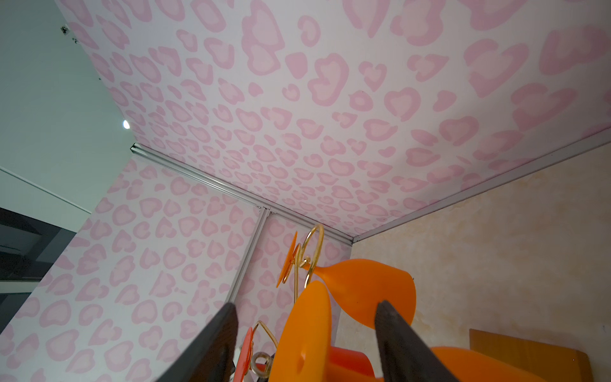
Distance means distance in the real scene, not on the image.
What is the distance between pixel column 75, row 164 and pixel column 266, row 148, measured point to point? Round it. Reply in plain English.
Best guess: 88 in.

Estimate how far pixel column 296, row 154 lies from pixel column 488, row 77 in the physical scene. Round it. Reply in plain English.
Around 16 in.

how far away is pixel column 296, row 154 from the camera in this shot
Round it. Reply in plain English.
I'd estimate 23 in.

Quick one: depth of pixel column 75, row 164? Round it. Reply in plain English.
About 73 in from the camera.

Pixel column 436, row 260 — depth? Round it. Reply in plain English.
Pixel column 436, row 260 sits about 19 in away.

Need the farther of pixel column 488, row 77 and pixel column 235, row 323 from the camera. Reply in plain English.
I think pixel column 488, row 77.

